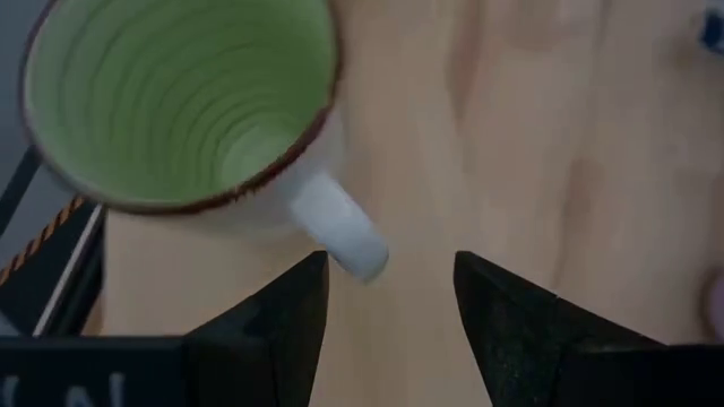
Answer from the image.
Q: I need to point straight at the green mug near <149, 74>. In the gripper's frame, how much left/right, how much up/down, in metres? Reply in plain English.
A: The gripper should go 0.082 meters left and 0.056 meters up.
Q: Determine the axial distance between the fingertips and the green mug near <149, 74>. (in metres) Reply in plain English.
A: 0.033 meters forward.
